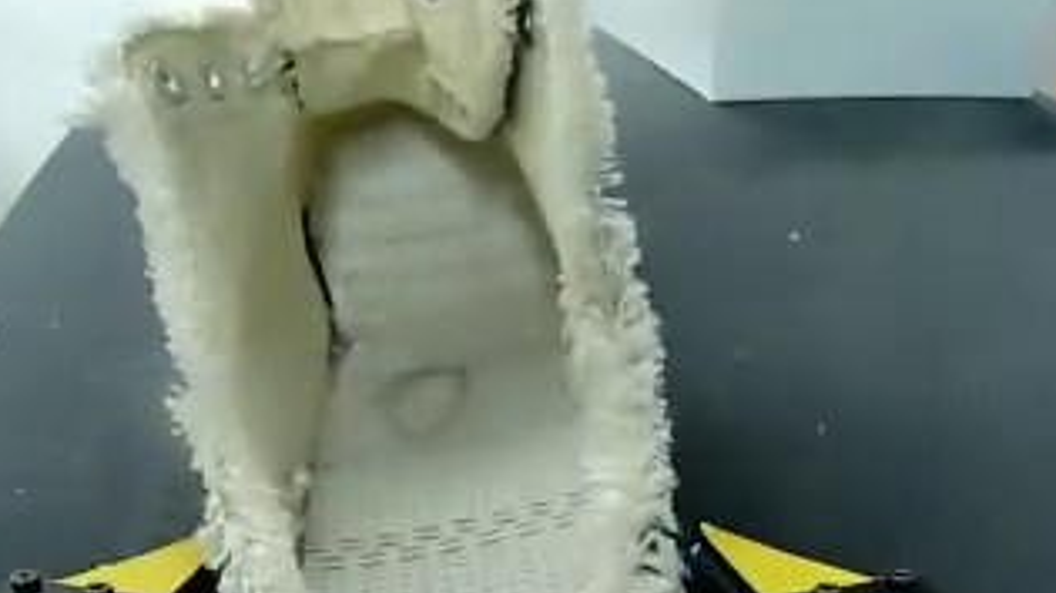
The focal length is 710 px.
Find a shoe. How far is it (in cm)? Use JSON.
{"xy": [417, 403], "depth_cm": 15.7}
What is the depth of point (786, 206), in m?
0.253
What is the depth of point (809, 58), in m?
0.342
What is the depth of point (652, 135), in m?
0.311
